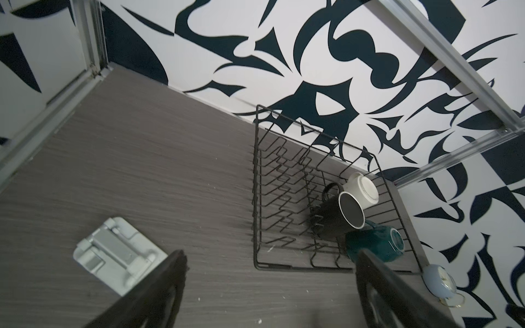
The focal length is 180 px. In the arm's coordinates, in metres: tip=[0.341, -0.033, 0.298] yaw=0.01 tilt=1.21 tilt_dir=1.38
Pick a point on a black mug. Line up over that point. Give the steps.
Black mug: at (338, 217)
Spot straight below the gripper: (181, 302)
Offset right in the image: about 0.263 m
Offset up in the image: about 0.136 m
Image right, in the arm's axes = (cos(yaw), sin(yaw)) = (cos(0.01), sin(0.01)) = (1.000, 0.010)
Image up, in the arm's axes = (-sin(yaw), cos(yaw)) = (-0.010, 1.000)
Move = offset right * image right + offset up * image up = 0.263 * (1.000, 0.010) + 0.136 * (-0.010, 1.000) = (0.262, 0.139) m
Goal = tip + move = (0.341, -0.033) + (0.262, 0.139) = (0.603, 0.106) m
Distance to move = sqrt(0.262^2 + 0.139^2) = 0.297 m
Lined up before moving (within 0.02 m)? 0.297 >= 0.02, so no
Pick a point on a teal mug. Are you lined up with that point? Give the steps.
Teal mug: at (381, 239)
Spot straight below the gripper: (181, 302)
Offset right in the image: about 0.380 m
Offset up in the image: about 0.108 m
Image right, in the arm's axes = (cos(yaw), sin(yaw)) = (cos(0.01), sin(0.01)) = (1.000, 0.010)
Image up, in the arm's axes = (-sin(yaw), cos(yaw)) = (-0.010, 1.000)
Move = offset right * image right + offset up * image up = 0.380 * (1.000, 0.010) + 0.108 * (-0.010, 1.000) = (0.379, 0.112) m
Goal = tip + move = (0.341, -0.033) + (0.379, 0.112) = (0.720, 0.079) m
Distance to move = sqrt(0.379^2 + 0.112^2) = 0.395 m
Lined up (within 0.02 m)? 0.395 >= 0.02, so no
